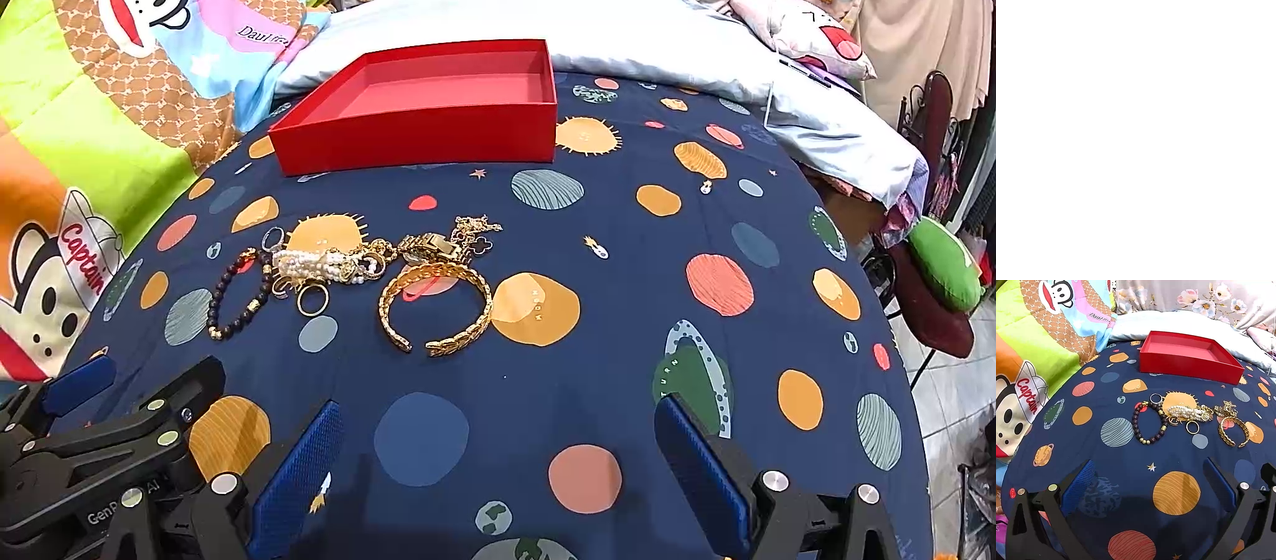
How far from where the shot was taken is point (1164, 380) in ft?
0.829

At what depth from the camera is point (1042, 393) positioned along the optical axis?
9.19 inches

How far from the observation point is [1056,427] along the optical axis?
0.191 meters

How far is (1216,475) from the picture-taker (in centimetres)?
8.0

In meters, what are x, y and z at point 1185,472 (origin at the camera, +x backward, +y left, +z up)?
(-0.139, -0.056, -0.062)

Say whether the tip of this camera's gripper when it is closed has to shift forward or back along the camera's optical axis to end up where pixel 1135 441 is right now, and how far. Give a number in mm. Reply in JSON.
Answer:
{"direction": "forward", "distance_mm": 41}

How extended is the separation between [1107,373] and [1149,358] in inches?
4.03

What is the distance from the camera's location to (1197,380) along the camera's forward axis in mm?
251

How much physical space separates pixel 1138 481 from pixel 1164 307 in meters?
1.295

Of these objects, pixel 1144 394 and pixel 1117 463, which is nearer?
pixel 1117 463

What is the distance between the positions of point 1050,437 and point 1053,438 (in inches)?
0.41

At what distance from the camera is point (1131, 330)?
17.26 inches

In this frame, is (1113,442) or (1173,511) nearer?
(1173,511)

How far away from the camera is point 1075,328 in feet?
1.210

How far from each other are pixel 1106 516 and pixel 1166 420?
14.7 centimetres

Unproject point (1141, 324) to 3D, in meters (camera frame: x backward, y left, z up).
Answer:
(-0.495, -0.017, 0.436)

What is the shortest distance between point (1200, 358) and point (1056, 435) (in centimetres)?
29.3

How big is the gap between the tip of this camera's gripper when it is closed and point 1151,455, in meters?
0.029

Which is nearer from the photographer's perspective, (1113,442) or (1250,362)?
(1113,442)

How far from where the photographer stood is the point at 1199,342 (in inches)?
14.90

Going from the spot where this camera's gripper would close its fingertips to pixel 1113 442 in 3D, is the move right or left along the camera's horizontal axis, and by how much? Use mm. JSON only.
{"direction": "left", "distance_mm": 41}

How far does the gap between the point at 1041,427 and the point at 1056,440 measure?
0.056 meters

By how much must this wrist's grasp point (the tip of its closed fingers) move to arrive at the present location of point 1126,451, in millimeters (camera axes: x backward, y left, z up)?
(-31, 23, -4)

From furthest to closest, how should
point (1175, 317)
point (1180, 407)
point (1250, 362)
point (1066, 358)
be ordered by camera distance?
point (1175, 317) > point (1250, 362) > point (1066, 358) > point (1180, 407)

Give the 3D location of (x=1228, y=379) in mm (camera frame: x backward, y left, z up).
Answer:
(-236, -208, 94)

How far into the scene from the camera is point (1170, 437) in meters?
0.172

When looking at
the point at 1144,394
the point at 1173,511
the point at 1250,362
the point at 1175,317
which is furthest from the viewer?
the point at 1175,317
